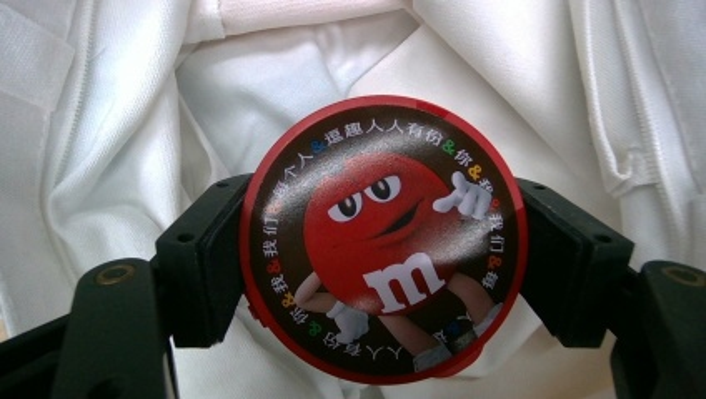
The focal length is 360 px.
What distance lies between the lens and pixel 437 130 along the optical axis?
0.236ft

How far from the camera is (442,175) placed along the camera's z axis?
7.2 cm

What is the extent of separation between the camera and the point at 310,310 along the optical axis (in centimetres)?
7.0

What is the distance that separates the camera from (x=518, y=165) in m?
0.173

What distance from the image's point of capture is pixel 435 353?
2.79 inches

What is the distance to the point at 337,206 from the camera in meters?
0.072

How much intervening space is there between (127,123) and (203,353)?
0.089 meters

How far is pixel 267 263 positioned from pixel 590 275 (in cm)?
6.2

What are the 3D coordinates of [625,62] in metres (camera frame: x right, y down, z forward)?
(0.095, -0.048, 0.125)

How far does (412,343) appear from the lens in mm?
70

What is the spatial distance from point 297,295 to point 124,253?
0.317 ft

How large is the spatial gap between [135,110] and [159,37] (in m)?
0.031

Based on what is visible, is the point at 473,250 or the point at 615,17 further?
the point at 615,17

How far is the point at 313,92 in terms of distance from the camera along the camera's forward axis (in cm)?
18.2

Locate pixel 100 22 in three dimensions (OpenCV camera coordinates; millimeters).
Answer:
(-93, -66, 132)

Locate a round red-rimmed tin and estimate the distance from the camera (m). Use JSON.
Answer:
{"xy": [383, 241], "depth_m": 0.071}

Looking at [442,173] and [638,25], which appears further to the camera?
[638,25]

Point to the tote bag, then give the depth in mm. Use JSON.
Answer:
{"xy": [275, 82], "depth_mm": 183}

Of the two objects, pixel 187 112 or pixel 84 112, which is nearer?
pixel 84 112
